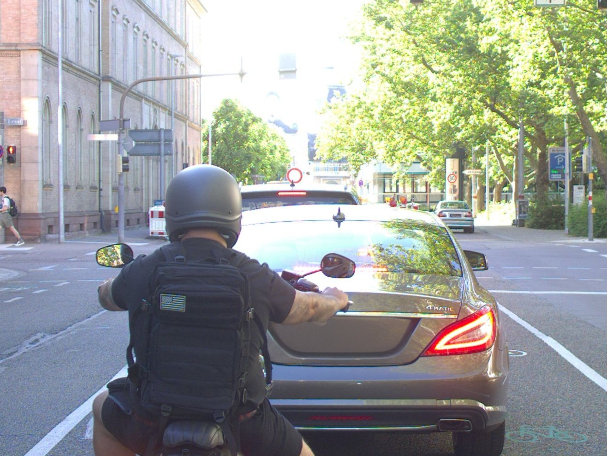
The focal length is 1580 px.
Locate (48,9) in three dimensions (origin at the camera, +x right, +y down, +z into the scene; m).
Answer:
(-7.78, -6.63, 48.44)

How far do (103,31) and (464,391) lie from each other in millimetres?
51687

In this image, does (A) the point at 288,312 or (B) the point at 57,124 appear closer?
(A) the point at 288,312

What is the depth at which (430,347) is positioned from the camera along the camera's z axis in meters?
7.88

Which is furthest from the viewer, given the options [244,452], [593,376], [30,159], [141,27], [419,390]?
[141,27]

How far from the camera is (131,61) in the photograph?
63.6 m

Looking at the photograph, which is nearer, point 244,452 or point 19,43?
point 244,452

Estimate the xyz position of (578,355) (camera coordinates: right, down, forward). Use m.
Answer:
(2.60, 1.20, 14.92)

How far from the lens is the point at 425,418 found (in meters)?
7.85

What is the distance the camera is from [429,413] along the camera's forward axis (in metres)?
7.86

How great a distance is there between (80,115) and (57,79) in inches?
186

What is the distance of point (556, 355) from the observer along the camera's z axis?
1496 cm

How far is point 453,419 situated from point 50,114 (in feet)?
137

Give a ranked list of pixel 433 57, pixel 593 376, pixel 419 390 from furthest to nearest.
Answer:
pixel 433 57, pixel 593 376, pixel 419 390

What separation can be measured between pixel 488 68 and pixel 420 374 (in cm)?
6292

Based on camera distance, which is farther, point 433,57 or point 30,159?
point 433,57

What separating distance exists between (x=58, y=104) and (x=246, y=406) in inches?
1782

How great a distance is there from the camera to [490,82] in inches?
2757

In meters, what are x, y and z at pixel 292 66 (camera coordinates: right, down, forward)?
(-0.37, -5.24, 51.73)

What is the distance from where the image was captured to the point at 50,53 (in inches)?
1910

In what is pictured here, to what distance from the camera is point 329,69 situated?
51.7 m

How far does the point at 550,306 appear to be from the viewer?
21.9 m

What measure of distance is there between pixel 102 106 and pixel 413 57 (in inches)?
900
